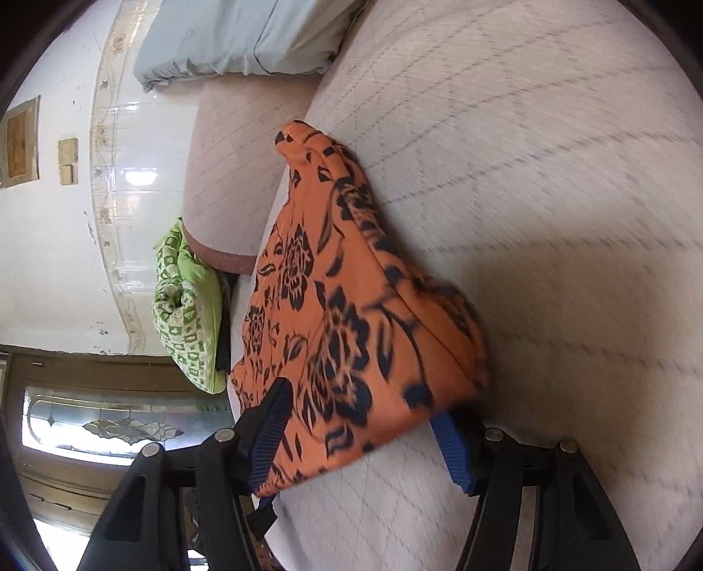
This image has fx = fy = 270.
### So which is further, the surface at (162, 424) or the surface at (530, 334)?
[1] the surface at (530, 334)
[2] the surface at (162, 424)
2

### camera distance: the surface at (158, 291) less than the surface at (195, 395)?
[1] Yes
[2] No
1

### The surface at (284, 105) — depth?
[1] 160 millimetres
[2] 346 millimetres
2

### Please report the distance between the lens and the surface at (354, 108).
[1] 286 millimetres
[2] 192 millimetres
2

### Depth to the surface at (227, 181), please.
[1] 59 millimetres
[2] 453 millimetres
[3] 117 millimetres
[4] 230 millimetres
2

